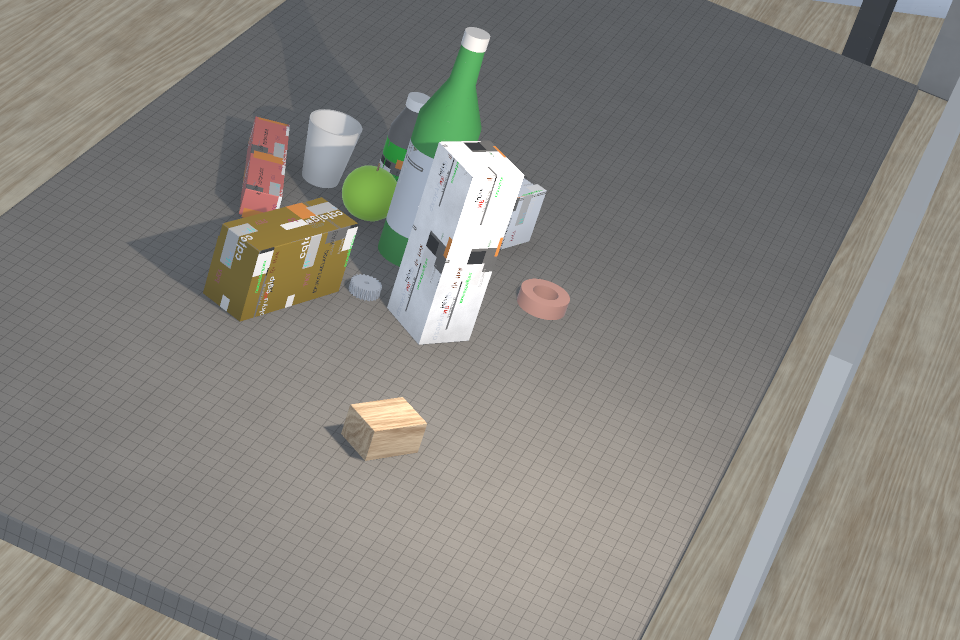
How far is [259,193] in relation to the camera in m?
2.913

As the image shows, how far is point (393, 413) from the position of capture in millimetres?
2587

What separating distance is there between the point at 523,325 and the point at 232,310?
0.369m

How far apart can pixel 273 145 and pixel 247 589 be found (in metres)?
0.838

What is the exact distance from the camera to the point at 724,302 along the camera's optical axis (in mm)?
3098

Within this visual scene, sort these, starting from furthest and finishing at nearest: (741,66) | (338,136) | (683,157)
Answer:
(741,66), (683,157), (338,136)

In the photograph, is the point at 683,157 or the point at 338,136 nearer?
the point at 338,136

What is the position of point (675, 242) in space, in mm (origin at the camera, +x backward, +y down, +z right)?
(-3200, -101, 254)

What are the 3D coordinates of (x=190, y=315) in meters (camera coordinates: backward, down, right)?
(-2.711, -0.005, -0.319)

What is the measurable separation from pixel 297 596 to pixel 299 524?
116mm

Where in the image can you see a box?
[280, 258]

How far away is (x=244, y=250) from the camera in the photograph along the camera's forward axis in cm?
269.8

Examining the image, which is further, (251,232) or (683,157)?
(683,157)

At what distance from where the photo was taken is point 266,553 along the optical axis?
2384 millimetres

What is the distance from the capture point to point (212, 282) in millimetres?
2743

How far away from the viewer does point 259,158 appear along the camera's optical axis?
2983 mm

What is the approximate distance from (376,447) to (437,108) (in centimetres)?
47.6

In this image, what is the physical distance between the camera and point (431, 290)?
2768 millimetres
